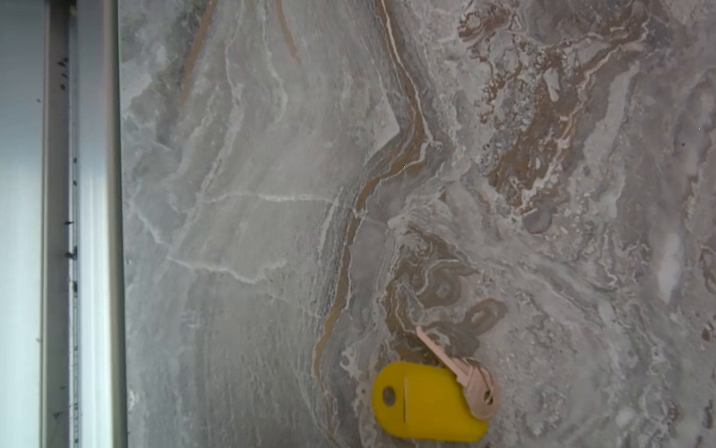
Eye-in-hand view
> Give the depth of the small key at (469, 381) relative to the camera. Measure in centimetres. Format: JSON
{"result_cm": 13.4}
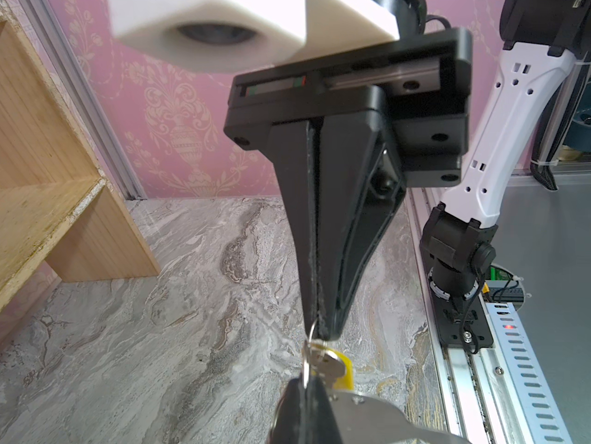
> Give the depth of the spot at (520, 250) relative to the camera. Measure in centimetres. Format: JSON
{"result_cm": 53.7}
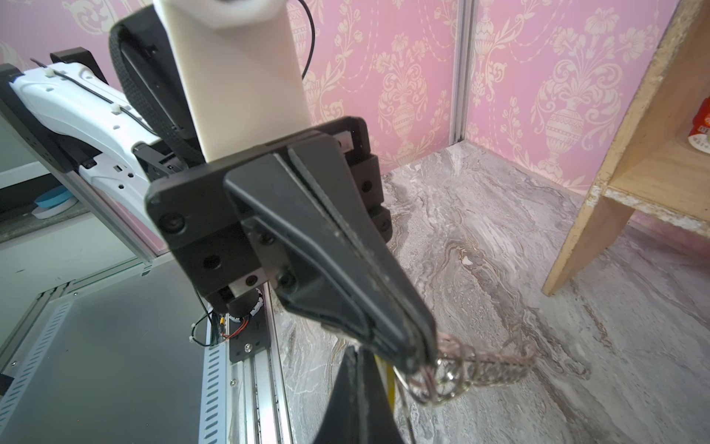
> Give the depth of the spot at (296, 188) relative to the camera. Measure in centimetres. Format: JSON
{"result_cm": 8.2}
